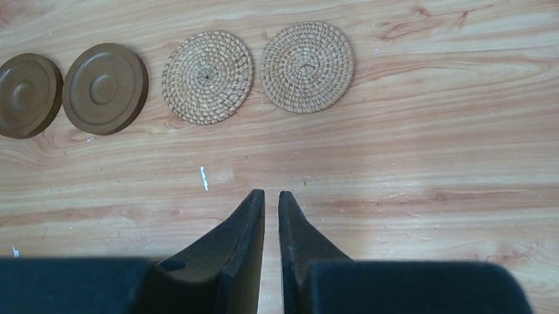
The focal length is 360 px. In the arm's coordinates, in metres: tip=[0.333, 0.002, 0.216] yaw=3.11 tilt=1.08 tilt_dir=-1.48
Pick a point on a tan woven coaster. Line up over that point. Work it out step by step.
Tan woven coaster: at (208, 76)
Going straight down, the gripper lands at: (327, 215)
Error right in the image ≈ -0.124 m
Error up in the image ≈ 0.150 m
Image right, in the arm's axes = (cos(yaw), sin(yaw)) = (cos(3.11), sin(3.11)) = (-1.000, 0.032)
Image up, in the arm's axes = (-sin(yaw), cos(yaw)) = (-0.032, -1.000)
Move = error right · image right + error up · image up = -0.124 · (-1.000, 0.032) + 0.150 · (-0.032, -1.000) = (0.119, -0.154) m
Goal = tip + move = (0.333, 0.002) + (0.119, -0.154) = (0.452, -0.152) m
Distance to move = √(0.119² + (-0.154)²) = 0.195 m
Lined up already (within 0.02 m)? 0.195 ≥ 0.02, so no
